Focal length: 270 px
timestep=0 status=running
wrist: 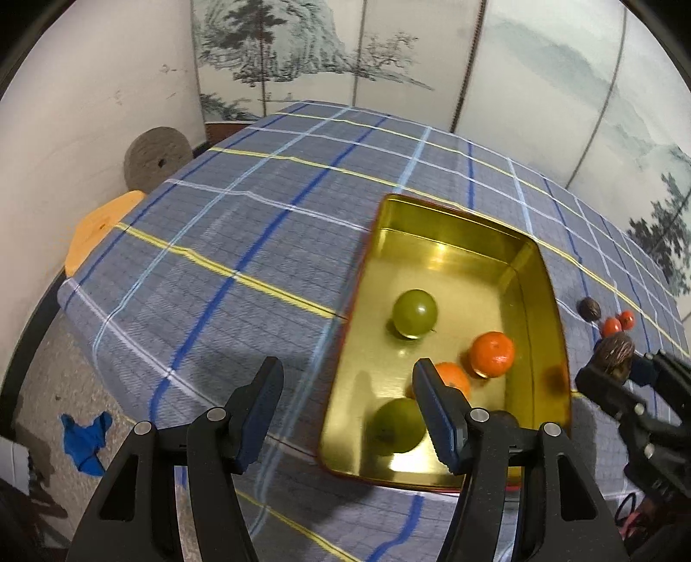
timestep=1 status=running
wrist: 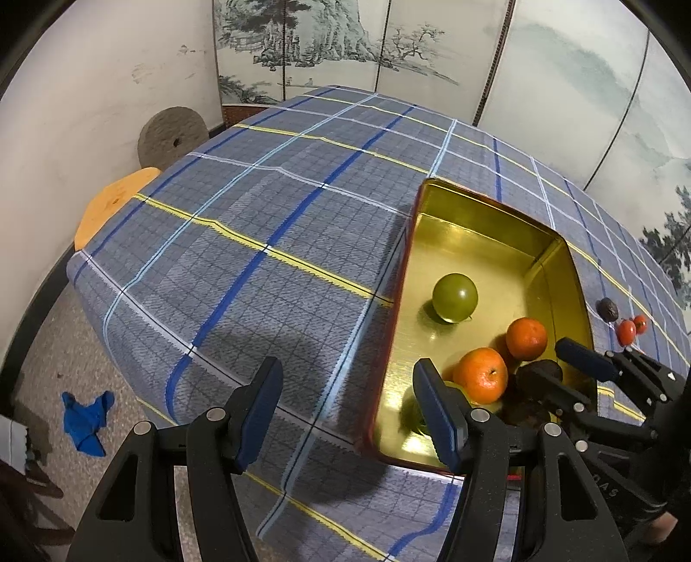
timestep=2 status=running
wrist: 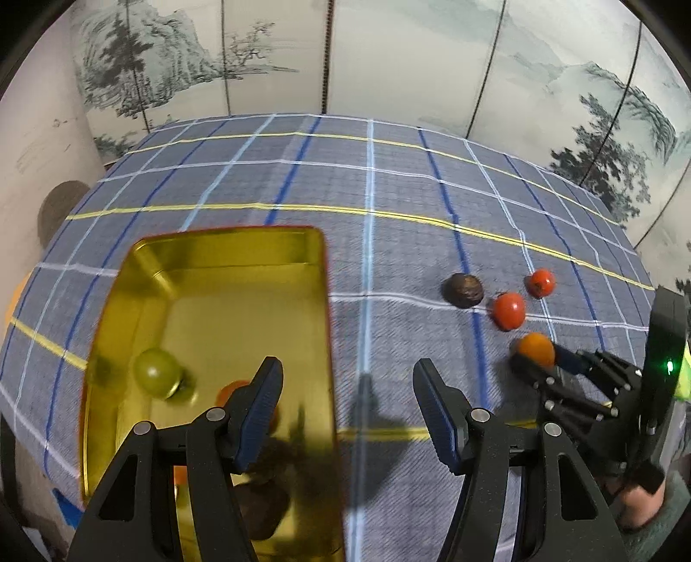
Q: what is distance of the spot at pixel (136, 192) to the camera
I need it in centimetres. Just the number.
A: 30
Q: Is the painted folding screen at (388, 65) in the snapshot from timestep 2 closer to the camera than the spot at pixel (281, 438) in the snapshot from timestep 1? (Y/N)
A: N
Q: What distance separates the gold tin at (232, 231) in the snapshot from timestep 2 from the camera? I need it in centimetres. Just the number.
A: 19
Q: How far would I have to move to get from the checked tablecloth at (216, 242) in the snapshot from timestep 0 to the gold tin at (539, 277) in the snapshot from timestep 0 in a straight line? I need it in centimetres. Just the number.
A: 33
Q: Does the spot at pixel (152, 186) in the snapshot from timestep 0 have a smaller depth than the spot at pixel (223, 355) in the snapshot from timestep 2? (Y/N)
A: N
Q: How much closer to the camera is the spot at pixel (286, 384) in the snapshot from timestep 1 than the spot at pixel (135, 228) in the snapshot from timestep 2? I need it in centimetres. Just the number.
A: 9
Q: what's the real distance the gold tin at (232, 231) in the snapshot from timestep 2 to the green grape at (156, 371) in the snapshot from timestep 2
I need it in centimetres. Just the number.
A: 12
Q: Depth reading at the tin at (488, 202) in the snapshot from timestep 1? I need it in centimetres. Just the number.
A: 23
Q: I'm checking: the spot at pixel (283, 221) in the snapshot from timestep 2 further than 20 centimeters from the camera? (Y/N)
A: Y
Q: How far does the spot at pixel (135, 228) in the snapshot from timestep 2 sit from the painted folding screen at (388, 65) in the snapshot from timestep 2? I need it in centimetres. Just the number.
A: 79
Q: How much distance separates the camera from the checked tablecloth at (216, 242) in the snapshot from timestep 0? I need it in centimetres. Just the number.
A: 25
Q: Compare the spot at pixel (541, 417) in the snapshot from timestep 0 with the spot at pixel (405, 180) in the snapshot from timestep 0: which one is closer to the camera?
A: spot at pixel (541, 417) in the snapshot from timestep 0
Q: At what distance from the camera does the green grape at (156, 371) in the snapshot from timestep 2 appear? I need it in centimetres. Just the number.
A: 14
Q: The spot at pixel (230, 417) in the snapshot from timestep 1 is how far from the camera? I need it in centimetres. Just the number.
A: 7
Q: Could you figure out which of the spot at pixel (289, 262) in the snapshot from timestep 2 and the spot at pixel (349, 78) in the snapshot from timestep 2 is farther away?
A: spot at pixel (349, 78) in the snapshot from timestep 2
